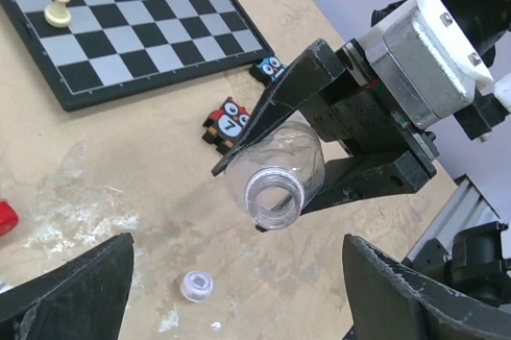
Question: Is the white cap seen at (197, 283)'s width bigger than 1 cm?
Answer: yes

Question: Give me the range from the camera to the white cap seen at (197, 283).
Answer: 40.0 cm

